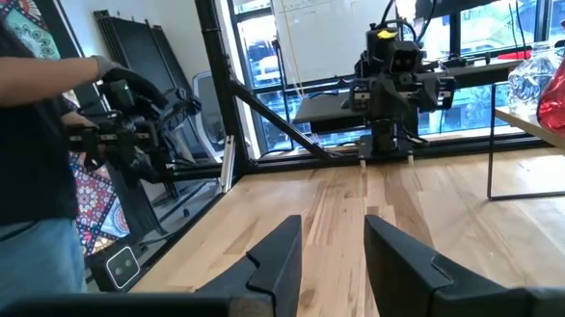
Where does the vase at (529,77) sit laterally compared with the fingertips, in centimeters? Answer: About 25.5 centimeters right, I think.
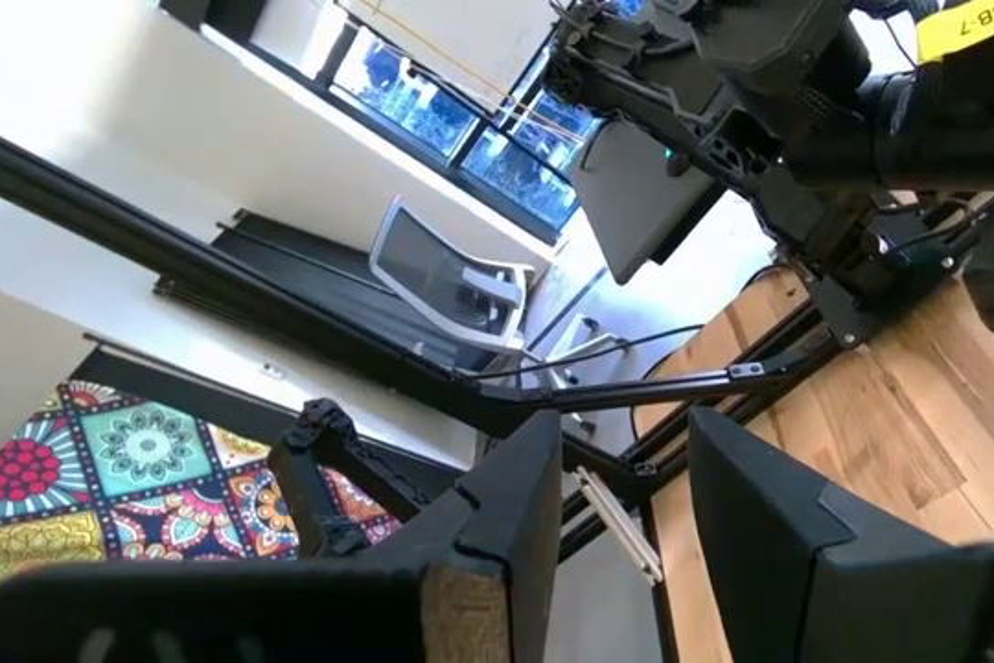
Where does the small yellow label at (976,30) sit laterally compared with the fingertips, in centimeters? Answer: About 13.5 centimeters right, I think.
